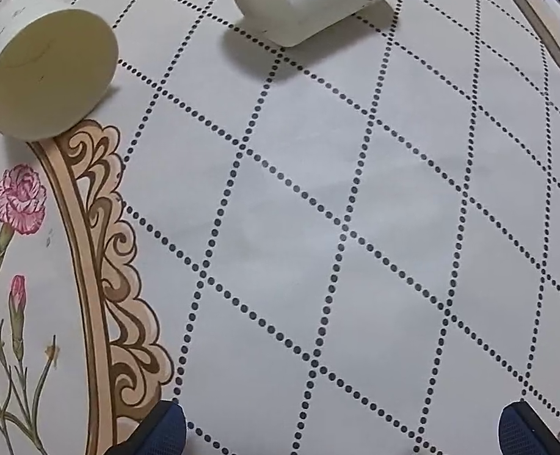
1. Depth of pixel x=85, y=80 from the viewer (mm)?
171
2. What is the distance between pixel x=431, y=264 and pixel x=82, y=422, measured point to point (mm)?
188
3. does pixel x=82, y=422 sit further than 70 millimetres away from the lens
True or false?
True
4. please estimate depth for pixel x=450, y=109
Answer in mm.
193
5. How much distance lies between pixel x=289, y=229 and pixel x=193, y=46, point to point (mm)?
126
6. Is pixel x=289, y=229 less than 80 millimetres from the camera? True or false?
False
